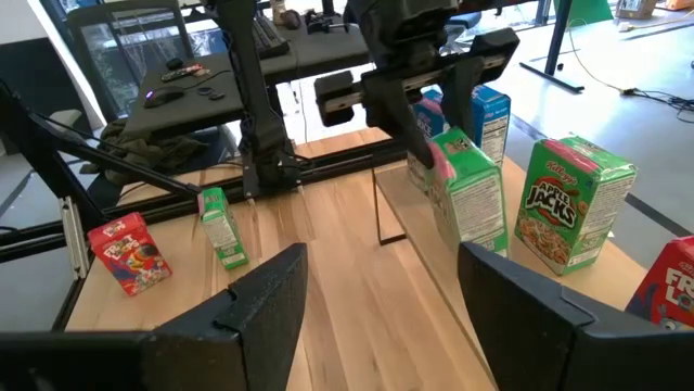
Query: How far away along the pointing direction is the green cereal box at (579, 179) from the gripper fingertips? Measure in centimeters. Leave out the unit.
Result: 18.7
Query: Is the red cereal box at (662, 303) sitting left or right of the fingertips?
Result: right
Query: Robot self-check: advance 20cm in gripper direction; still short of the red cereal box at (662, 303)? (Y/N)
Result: N
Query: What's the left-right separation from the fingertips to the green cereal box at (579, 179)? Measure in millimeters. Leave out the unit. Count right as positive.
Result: +181
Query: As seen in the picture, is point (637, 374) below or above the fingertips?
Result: below
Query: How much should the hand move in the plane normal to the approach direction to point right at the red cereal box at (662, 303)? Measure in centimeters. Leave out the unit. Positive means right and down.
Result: [+20.1, +9.8]
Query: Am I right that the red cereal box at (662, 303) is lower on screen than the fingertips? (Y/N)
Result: Y
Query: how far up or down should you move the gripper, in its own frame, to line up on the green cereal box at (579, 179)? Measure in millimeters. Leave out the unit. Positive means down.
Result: +36
